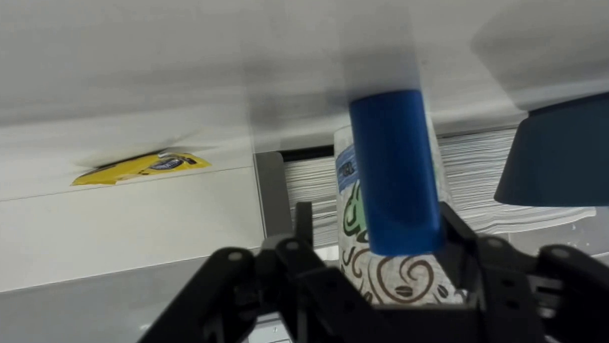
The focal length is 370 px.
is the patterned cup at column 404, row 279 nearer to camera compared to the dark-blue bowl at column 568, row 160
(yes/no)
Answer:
yes
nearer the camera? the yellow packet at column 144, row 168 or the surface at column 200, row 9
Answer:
surface at column 200, row 9
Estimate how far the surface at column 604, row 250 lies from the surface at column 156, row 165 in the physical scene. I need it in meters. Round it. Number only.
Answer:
0.52
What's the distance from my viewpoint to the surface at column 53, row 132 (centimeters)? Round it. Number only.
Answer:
12
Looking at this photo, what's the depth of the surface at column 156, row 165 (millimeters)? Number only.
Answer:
212
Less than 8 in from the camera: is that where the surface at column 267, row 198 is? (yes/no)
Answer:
no
